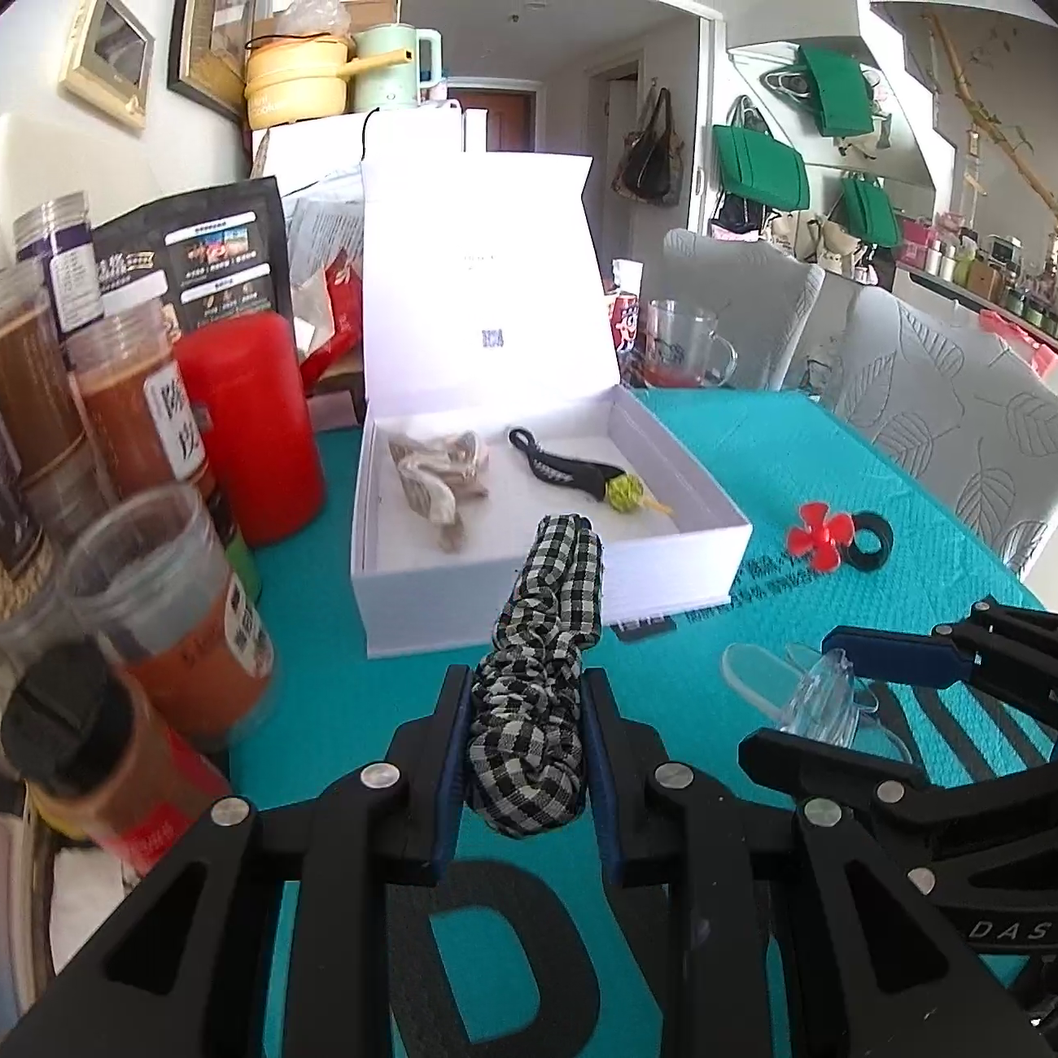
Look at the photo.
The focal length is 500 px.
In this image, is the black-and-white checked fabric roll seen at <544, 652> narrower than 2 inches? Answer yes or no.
Yes.
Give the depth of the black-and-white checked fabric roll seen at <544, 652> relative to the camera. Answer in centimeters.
Its depth is about 11.7 centimeters.
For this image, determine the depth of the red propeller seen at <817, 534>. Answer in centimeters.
Depth: 32.1 centimeters.
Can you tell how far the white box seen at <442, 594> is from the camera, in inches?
I'd estimate 9.6 inches.
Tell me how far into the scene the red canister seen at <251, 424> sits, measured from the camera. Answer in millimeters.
Approximately 274 millimeters.
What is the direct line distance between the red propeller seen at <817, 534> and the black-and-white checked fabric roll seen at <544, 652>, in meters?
0.296 meters
